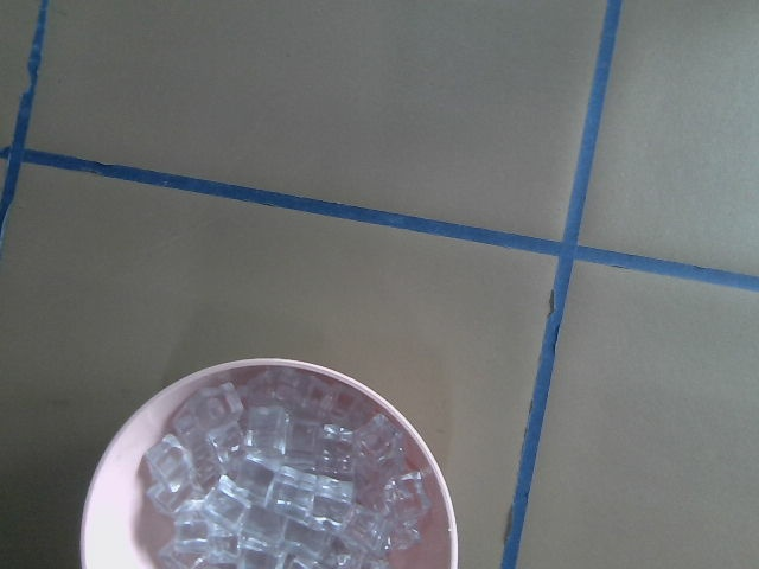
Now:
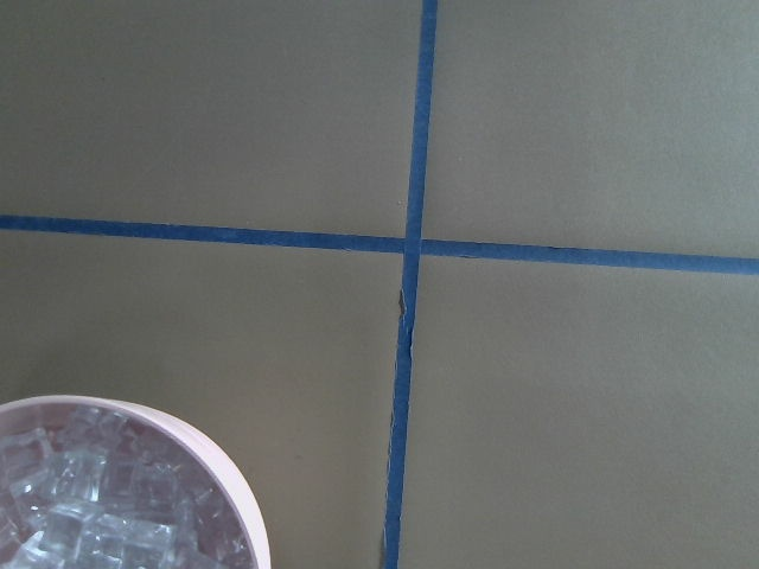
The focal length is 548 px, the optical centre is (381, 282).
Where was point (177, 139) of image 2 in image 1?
[354, 122]
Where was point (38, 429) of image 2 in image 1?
[227, 384]
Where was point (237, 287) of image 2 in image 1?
[399, 270]
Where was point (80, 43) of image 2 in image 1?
[266, 16]
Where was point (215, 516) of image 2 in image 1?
[385, 478]
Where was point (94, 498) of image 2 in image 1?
[282, 451]
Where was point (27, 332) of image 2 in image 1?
[195, 289]
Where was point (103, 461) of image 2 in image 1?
[288, 419]
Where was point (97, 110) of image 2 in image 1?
[279, 85]
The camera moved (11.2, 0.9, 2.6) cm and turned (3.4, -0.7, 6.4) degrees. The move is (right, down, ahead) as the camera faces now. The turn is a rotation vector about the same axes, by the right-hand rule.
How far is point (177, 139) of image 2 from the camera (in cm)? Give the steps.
Same point in image 1: (354, 122)
Lens distortion: small
With the camera's turn undone = (354, 122) rotated by (-3.4, 0.7, -6.4) degrees = (345, 160)
Disparity in x = 345 − 177 = 168 px
Pixels from centre = 345 − 381 = -36 px
Depth = (focal length × move right − pixels from centre × move ahead) ÷ disparity = (548 × 11.2 − (-36) × 2.6) ÷ 168 = (6137.6 − (-93.6)) ÷ 168 = 6231.2 ÷ 168 = 37.1 cm
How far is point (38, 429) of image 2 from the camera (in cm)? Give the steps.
Same point in image 1: (227, 384)
Lens distortion: small
With the camera's turn undone = (227, 384) rotated by (-3.4, 0.7, -6.4) degrees = (246, 434)
Disparity in x = 246 − 38 = 208 px
Pixels from centre = 246 − 381 = -135 px
Depth = (focal length × move right − pixels from centre × move ahead) ÷ disparity = (548 × 11.2 − (-135) × 2.6) ÷ 208 = (6137.6 − (-351)) ÷ 208 = 6488.6 ÷ 208 = 31.2 cm
